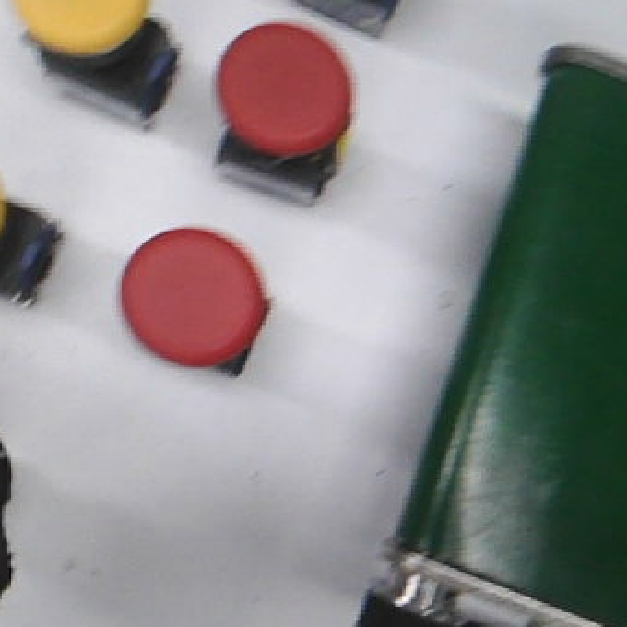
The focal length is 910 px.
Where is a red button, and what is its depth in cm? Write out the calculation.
Location: (284, 85)
Endpoints: (218, 89), (351, 89)
Apparent span = 351 − 218 = 133 px
Real span ≈ 3.6 cm
Depth = focal length × real span ÷ apparent span = 910 × 3.6 ÷ 133 = 24.6 cm
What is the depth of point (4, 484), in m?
0.107
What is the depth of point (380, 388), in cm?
31.4
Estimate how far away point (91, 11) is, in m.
0.246
